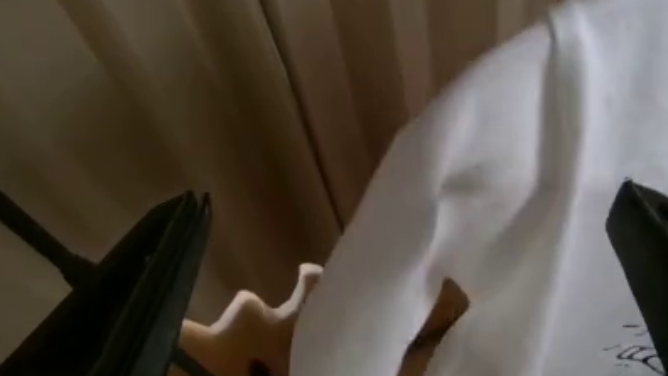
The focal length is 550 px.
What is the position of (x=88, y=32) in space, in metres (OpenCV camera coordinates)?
(-0.359, -0.227, 0.848)

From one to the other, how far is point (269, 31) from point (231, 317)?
84.5cm

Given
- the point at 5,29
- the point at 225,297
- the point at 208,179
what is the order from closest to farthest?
the point at 5,29 → the point at 208,179 → the point at 225,297

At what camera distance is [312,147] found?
1.158 m

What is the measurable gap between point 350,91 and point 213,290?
653 mm

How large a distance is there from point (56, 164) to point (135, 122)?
0.522 feet

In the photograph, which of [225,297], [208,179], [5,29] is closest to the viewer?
[5,29]

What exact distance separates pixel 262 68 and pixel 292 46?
6.5 centimetres

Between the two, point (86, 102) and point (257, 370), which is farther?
point (257, 370)

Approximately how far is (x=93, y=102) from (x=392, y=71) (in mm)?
536

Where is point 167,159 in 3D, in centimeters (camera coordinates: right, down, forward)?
(-31.0, -5.2, 106.4)

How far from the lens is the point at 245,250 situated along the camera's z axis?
1.339 metres

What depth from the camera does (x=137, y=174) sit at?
1067mm

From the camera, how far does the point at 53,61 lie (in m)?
0.864

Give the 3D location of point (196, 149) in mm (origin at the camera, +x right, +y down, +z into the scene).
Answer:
(-257, -72, 1068)

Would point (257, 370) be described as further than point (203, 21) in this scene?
Yes

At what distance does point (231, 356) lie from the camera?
55.68 inches

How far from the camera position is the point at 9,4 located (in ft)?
2.589

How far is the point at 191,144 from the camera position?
1055 millimetres

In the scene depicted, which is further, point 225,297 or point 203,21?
point 225,297

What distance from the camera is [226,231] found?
126.6 centimetres

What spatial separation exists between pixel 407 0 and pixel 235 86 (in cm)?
33.7

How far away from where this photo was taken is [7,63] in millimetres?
845
